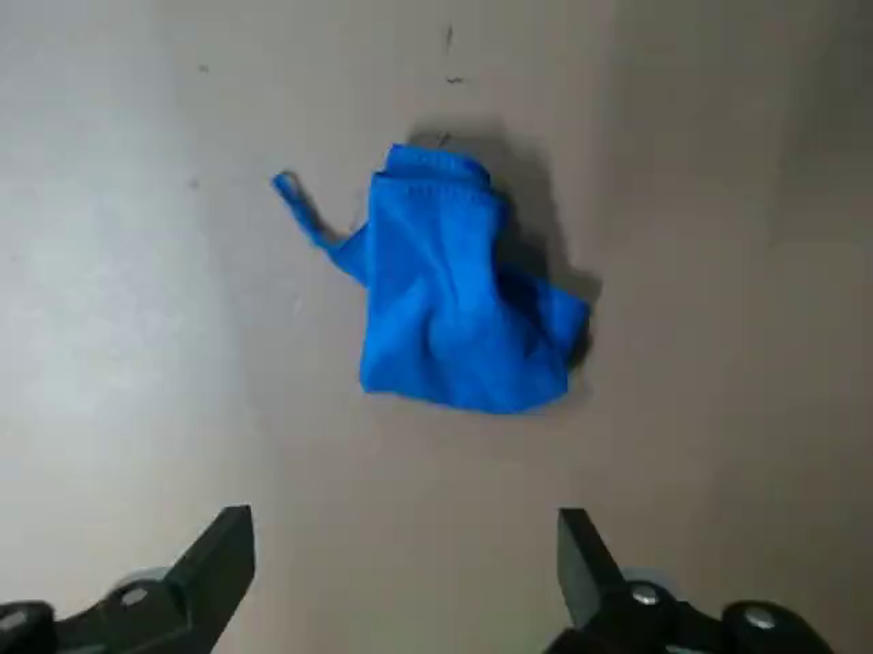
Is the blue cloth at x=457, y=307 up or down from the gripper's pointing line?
It's up in the gripper's frame.
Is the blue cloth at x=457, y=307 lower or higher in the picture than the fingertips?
The blue cloth at x=457, y=307 is higher in the picture.
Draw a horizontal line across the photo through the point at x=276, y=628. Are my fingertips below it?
No.
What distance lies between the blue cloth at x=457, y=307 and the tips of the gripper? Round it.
The blue cloth at x=457, y=307 is 0.13 m away.
